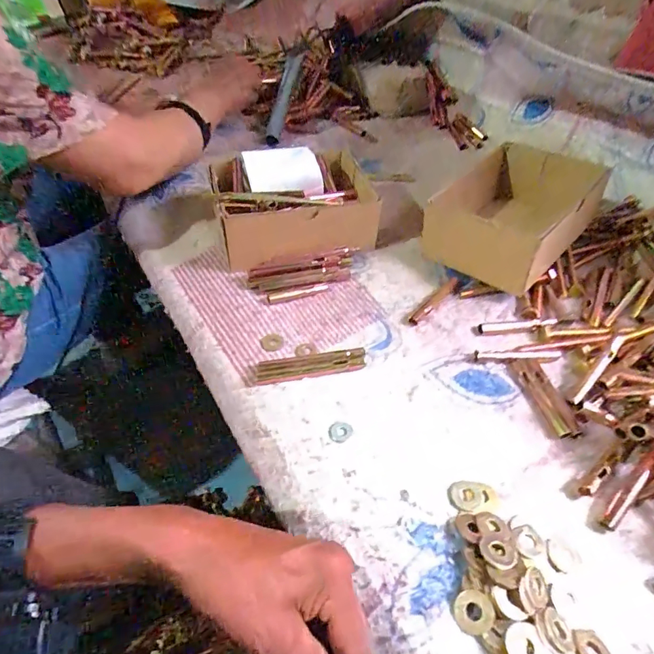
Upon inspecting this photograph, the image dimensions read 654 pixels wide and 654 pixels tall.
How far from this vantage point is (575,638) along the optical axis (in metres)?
0.285

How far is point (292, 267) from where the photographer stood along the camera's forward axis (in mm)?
497

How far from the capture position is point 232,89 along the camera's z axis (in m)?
0.831

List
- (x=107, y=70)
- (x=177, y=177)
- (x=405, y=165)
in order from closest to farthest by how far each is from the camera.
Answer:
(x=177, y=177)
(x=405, y=165)
(x=107, y=70)

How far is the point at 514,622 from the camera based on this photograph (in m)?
0.283

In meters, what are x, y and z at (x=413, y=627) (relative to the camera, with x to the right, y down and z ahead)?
(0.056, 0.194, 0.289)

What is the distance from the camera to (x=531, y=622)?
0.283 metres

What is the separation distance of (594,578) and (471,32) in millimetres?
781

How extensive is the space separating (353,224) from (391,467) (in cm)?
27.5

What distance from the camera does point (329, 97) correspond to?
0.776 metres

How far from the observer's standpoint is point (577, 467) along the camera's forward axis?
373 millimetres

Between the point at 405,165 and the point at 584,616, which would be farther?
the point at 405,165

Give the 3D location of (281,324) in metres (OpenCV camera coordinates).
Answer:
(-0.048, -0.003, 0.464)

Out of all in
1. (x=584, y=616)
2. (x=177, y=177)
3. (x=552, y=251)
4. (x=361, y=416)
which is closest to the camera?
(x=584, y=616)

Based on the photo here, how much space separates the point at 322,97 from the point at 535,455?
0.672 meters

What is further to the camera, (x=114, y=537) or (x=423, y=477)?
(x=423, y=477)

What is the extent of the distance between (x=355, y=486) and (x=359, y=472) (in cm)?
1.2

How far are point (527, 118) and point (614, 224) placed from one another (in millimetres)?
249

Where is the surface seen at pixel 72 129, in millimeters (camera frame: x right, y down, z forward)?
(-248, -193, 435)

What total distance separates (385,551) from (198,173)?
51.1 centimetres

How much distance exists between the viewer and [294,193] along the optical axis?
510 mm

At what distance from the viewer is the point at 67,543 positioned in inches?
9.51
